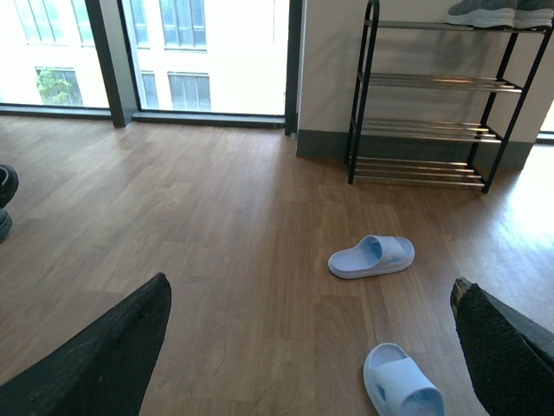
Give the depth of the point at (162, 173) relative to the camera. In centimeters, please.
I'd say 128.0 cm.
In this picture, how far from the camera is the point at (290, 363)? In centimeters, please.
63.8 cm.
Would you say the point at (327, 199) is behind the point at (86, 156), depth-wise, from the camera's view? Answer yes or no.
no
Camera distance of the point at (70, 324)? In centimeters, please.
About 71.8 cm.
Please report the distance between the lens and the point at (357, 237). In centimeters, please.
Estimated at 95.5 cm.
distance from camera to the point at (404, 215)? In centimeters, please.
The depth is 105.1 cm.
